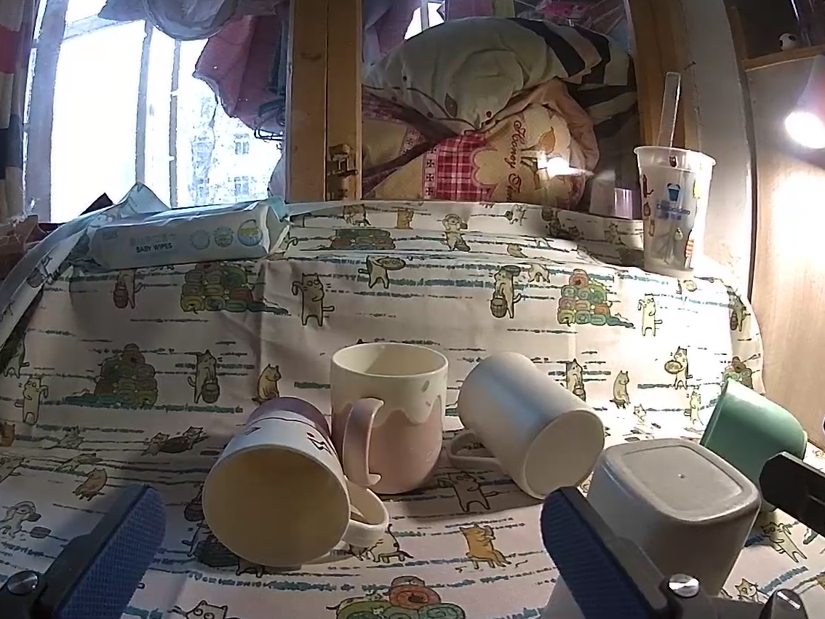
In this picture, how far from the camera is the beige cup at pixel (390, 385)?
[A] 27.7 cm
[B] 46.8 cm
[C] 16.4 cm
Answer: A
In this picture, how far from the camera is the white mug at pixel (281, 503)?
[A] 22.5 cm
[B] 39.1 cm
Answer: A
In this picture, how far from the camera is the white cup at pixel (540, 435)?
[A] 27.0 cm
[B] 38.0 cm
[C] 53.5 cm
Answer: A
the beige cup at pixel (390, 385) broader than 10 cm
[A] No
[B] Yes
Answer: A
